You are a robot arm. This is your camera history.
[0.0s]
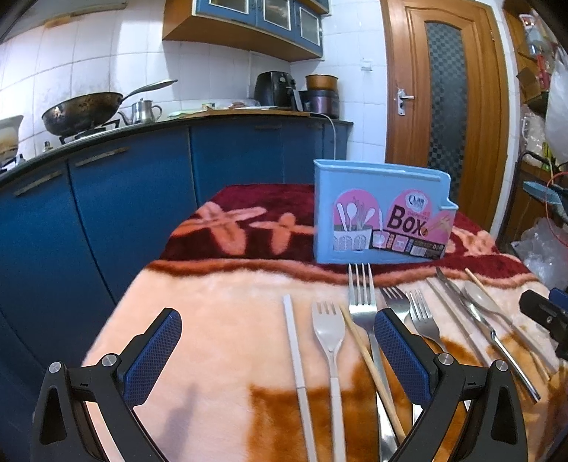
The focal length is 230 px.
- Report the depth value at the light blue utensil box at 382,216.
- The z-distance from the camera to the light blue utensil box at 382,216 is 232 mm.
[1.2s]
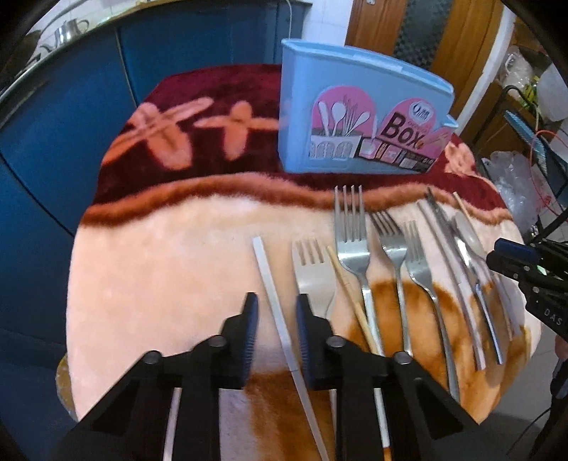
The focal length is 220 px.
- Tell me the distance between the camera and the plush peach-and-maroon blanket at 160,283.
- The distance between the camera and the plush peach-and-maroon blanket at 160,283 comes out to 132 mm.
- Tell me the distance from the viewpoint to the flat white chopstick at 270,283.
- The flat white chopstick at 270,283 sits 138 mm from the camera.
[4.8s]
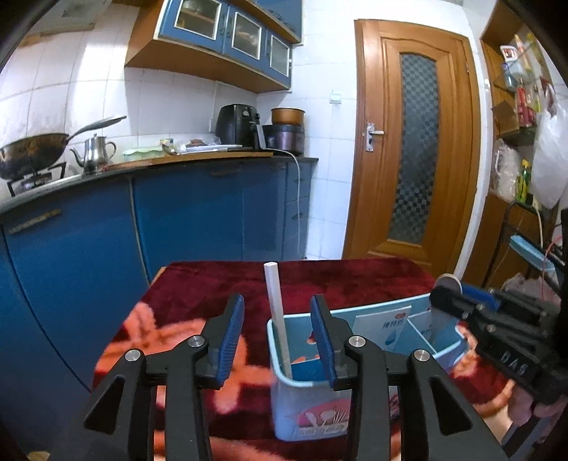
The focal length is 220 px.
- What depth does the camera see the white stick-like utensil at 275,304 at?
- The estimated depth of the white stick-like utensil at 275,304 from the camera is 137 mm.
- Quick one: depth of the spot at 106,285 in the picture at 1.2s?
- The distance between the lens and the spot at 106,285 in the picture at 1.2s is 127 mm.
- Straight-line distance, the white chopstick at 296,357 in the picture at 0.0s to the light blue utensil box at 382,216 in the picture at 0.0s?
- The estimated distance from the light blue utensil box at 382,216 in the picture at 0.0s to the white chopstick at 296,357 in the picture at 0.0s is 168 mm.
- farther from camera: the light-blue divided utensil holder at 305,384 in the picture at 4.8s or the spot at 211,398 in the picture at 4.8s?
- Between the spot at 211,398 in the picture at 4.8s and the light-blue divided utensil holder at 305,384 in the picture at 4.8s, the one that lies farther from the camera is the spot at 211,398 in the picture at 4.8s.
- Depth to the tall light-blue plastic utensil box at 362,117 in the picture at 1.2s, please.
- The photo places the tall light-blue plastic utensil box at 362,117 in the picture at 1.2s at a depth of 139 mm.
